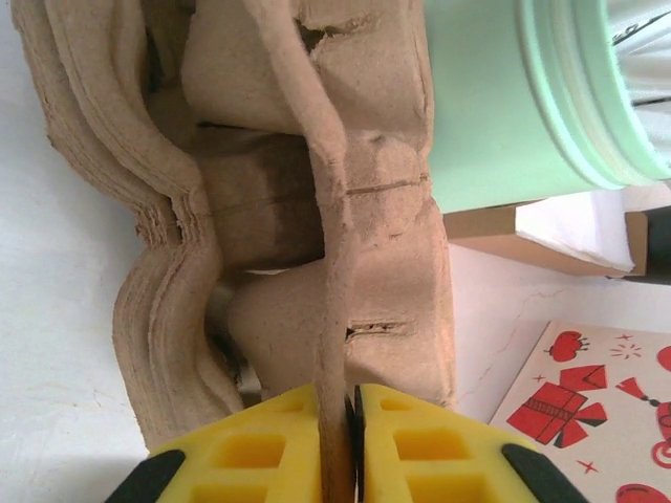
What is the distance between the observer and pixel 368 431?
69 millimetres

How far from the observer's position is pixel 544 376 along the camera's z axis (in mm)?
332

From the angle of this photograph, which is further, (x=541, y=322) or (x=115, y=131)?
(x=541, y=322)

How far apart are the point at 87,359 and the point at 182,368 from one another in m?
0.09

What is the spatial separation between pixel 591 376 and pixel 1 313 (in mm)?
361

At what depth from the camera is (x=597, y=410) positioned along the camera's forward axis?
28.6 centimetres

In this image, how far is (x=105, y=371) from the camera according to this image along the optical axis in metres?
0.17

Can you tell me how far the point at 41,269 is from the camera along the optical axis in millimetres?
160

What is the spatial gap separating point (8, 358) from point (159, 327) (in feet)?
0.31

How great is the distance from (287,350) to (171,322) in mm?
30

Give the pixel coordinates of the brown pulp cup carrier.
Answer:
(315, 210)

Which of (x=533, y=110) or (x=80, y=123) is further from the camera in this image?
(x=533, y=110)

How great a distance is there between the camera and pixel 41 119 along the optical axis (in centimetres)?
16.2

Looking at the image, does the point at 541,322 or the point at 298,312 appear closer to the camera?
the point at 298,312

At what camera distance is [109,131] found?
3.73 inches

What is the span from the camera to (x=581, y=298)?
16.32 inches

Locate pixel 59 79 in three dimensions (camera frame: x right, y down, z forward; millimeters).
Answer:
(-69, -43, 102)

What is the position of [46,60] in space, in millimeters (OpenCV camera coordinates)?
(-72, -47, 101)
